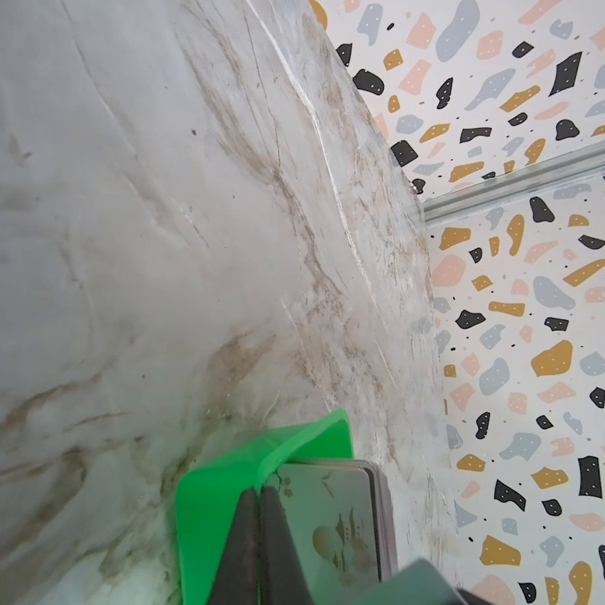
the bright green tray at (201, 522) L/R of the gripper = left
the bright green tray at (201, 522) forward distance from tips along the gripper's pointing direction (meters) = 0.011
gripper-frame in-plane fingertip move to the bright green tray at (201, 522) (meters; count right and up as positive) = (-0.019, -0.023)
